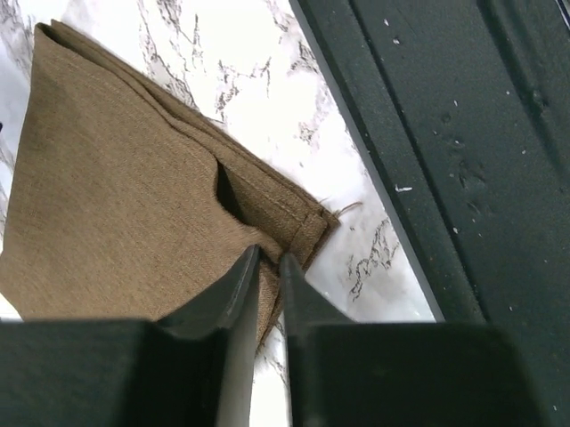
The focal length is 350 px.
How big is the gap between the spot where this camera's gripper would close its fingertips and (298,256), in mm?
24

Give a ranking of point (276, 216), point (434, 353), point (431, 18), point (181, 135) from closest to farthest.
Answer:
point (434, 353), point (431, 18), point (276, 216), point (181, 135)

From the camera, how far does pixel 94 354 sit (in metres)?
0.032

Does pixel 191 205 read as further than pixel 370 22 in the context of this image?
Yes

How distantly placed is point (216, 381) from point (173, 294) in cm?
16.5

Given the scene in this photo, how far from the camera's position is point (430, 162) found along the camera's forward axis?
5.58 inches

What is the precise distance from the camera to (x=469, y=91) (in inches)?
5.15

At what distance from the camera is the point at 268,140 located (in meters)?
0.176

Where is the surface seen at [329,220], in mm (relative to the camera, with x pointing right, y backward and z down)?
(20, -163, 1)

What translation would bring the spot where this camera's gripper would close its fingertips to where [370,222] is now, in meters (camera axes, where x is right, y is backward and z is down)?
(0.044, -0.008, -0.016)

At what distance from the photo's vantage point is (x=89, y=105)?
229 millimetres

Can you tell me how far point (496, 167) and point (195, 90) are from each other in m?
0.153

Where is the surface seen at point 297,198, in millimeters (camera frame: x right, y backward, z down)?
(5, -166, -9)

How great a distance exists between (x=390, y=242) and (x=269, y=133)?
79 millimetres

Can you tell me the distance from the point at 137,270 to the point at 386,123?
0.180 m

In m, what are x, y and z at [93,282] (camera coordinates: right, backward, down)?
(-0.143, -0.255, 0.048)

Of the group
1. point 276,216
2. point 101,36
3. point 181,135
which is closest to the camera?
point 276,216

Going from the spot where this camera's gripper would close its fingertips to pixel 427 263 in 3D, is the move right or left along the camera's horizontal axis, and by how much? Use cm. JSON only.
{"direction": "right", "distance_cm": 6.6}

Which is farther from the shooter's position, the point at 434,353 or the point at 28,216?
the point at 28,216

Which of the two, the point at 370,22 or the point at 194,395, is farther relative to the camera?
the point at 370,22

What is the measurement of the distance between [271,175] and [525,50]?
0.368 ft

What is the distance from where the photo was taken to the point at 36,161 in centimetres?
25.9

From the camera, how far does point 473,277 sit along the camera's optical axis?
0.458ft

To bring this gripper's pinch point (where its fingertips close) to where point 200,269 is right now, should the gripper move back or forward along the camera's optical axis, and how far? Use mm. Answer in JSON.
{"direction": "forward", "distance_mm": 53}

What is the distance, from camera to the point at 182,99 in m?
0.198

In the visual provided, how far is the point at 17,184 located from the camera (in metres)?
0.270
